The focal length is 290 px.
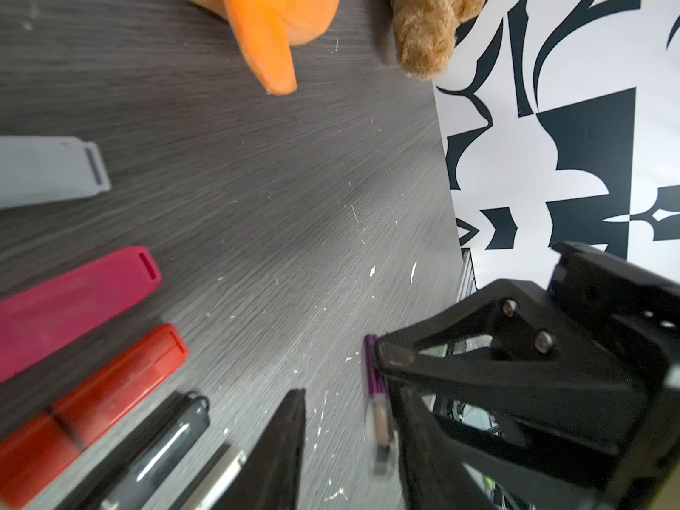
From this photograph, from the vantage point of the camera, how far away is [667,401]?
8.2 cm

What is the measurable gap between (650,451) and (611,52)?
23.13 inches

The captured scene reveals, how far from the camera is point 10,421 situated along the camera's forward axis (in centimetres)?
8.5

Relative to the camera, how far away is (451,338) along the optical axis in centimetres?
12.2

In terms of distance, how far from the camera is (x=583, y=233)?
0.56 meters

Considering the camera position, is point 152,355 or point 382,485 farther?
point 382,485

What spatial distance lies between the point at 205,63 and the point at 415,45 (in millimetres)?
230

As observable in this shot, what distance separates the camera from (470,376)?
9.5cm

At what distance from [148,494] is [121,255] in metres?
0.08

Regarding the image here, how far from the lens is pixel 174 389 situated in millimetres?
122

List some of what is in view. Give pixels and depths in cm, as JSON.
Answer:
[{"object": "red drive", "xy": [77, 410], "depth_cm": 9.1}, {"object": "pink drive", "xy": [41, 327], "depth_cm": 8.5}]

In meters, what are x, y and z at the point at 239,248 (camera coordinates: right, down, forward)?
(-0.052, -0.003, 0.151)

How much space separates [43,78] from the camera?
0.304 feet

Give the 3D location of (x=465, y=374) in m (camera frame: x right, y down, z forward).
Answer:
(0.042, 0.037, 0.096)

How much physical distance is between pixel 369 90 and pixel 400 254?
170 mm

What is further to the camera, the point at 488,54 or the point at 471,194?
the point at 471,194

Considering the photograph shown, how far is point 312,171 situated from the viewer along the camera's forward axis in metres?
0.20
